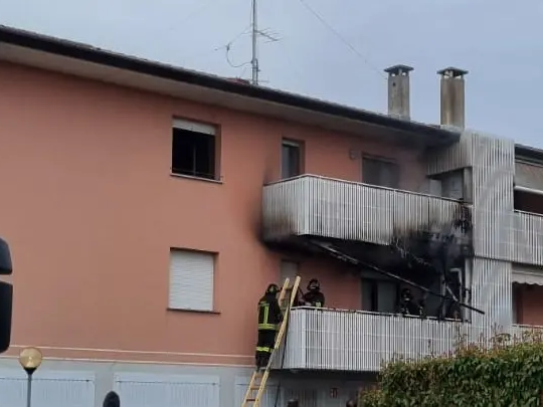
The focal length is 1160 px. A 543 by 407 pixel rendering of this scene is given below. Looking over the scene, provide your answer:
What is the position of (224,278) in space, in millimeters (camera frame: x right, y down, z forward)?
(-940, 1517, 23432)

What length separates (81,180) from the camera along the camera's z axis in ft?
71.2

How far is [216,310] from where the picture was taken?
76.3 ft

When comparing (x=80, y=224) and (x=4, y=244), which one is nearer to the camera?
(x=4, y=244)

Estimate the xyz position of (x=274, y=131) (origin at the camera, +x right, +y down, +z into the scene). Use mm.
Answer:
(54, -1550, 24922)

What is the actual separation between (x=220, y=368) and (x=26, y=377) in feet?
14.0

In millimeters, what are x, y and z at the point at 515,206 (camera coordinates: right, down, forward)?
(6063, 75, 28897)

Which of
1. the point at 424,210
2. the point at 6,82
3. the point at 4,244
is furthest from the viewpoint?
the point at 424,210

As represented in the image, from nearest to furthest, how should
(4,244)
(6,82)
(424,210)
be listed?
(4,244)
(6,82)
(424,210)

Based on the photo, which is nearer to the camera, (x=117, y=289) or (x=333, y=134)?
(x=117, y=289)

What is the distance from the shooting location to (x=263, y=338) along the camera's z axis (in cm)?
2308

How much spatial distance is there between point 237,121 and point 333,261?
3.75 metres

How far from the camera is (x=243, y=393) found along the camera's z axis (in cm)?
2351

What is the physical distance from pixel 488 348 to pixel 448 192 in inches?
443

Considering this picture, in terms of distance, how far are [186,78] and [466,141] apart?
7.52 meters

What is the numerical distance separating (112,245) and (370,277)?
681cm

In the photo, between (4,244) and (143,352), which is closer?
(4,244)

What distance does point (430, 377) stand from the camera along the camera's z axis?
16.3 metres

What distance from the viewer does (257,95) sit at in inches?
921

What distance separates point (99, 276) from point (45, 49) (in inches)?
170

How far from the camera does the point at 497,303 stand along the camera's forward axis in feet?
86.3

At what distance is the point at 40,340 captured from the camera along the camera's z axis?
20.8 m

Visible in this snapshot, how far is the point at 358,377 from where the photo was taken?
25.2 metres
